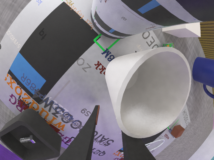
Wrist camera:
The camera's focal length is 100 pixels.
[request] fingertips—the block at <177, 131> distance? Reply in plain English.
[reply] The block at <177, 131> sits 23.0 cm from the gripper's fingertips.
